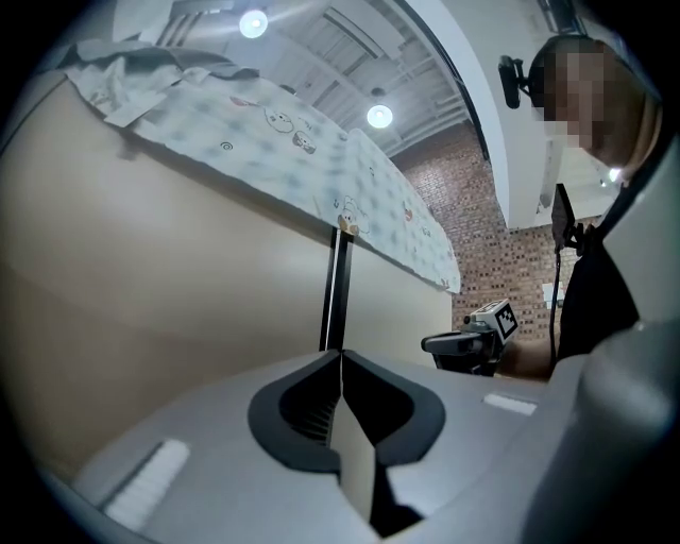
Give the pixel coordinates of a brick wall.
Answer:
(499, 244)

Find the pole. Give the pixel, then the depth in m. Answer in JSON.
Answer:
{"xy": [337, 287], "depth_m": 0.301}

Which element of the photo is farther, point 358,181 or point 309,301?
point 358,181

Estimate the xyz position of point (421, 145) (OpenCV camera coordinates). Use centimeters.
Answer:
(194.5, -298.7, 300.3)

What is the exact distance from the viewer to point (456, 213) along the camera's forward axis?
2.25 m

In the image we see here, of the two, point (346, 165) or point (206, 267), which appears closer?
point (206, 267)

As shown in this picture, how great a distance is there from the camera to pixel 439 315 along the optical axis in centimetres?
65.6

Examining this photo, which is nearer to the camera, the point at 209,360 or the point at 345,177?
the point at 209,360

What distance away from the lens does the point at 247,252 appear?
213 millimetres

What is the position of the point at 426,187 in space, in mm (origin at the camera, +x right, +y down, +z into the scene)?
(1727, -1644, 2754)

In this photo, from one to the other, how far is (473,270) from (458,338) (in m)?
2.40

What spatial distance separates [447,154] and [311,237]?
3.89m

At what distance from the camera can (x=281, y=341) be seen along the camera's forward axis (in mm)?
224

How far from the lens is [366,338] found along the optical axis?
0.32 m

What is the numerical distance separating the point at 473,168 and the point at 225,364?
12.215 ft

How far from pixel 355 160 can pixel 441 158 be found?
365.7 centimetres

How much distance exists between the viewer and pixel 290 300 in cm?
24.7

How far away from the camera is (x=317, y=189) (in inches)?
10.45

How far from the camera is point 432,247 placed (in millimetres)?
650
